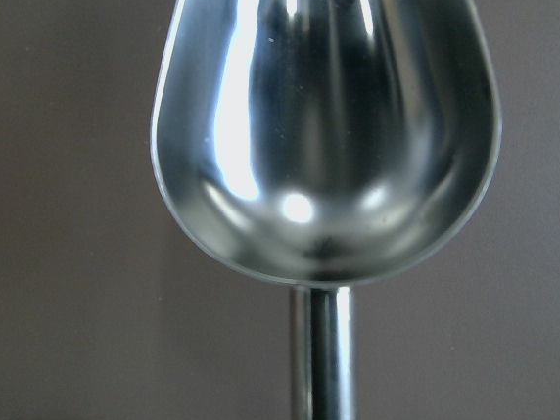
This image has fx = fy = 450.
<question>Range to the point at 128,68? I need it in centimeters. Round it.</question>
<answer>Around 24 centimeters</answer>
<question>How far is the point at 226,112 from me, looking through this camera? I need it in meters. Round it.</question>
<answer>Around 0.14 meters</answer>
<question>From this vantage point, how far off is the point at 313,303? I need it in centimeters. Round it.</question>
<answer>Around 11 centimeters</answer>
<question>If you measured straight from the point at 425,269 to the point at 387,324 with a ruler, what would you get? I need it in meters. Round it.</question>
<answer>Around 0.03 meters</answer>
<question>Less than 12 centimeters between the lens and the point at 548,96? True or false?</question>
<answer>False</answer>
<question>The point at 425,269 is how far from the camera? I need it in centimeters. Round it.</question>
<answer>Around 23 centimeters</answer>
